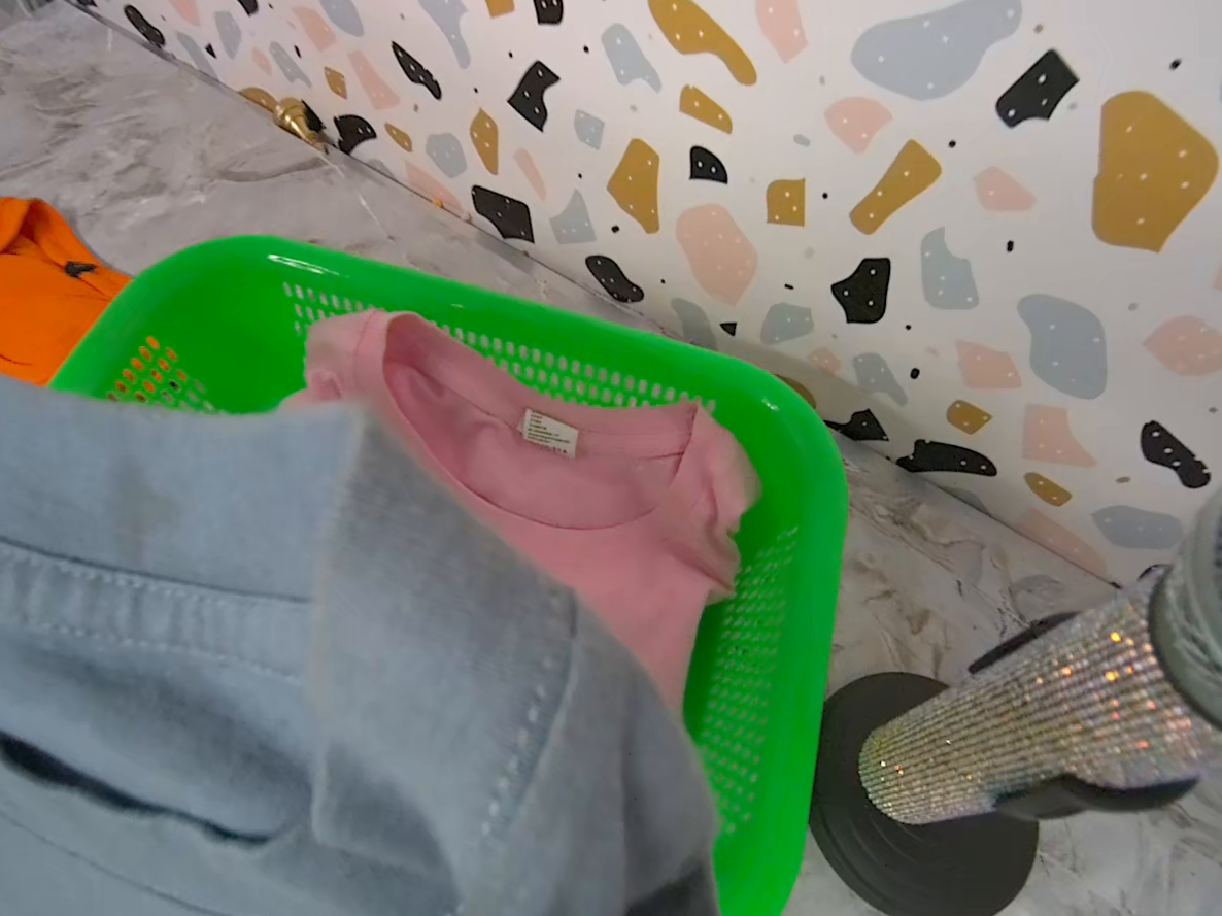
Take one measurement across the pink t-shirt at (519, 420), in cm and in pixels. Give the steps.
Actual size ≈ 22.0 cm
Endpoints: (388, 313), (729, 591)
Apparent size = √((729 - 388)² + (591 - 313)²) = 440 px
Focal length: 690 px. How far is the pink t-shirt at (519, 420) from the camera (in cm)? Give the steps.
Depth = focal length · actual size / apparent size = 690 · 22.0 / 440 = 34.5 cm
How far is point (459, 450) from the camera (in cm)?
37.3
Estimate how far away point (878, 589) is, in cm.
40.0
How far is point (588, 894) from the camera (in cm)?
7.5
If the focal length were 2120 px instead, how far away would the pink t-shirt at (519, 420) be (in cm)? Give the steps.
Depth = focal length · actual size / apparent size = 2120 · 22.0 / 440 = 106.0 cm
